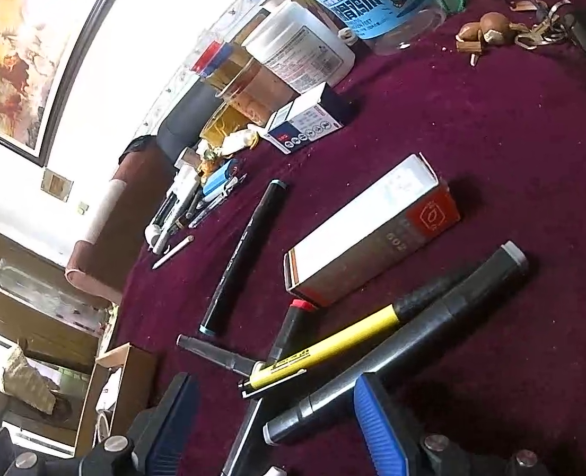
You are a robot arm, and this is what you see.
Estimate depth: the surface at [29, 160]. A rough figure will do. Tell me briefly. 195 cm from the camera.
Which is at a greater distance from the camera, the surface at [431, 447] or the surface at [67, 95]? Tell me briefly. The surface at [67, 95], I'd say.
How far is the surface at [528, 245] located from the surface at [67, 95]? A rough figure will do. Tell me briefly. Just about 232 cm.
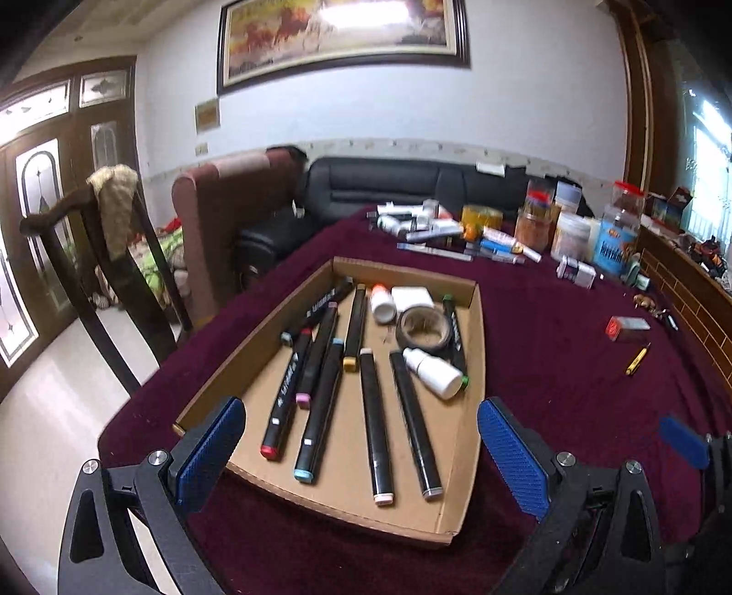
Estimate depth: the surface at [230, 94]. A rough figure will do. Tell me briefly. 157 cm from the camera.
Which is at a greater distance from the camera, the surface at [368, 196] or the surface at [232, 191]? Tell me briefly. The surface at [368, 196], I'd say.
How far is the surface at [226, 282] located from the surface at [142, 254]? A rough figure will do. Tell me briefly. Just about 94 cm.
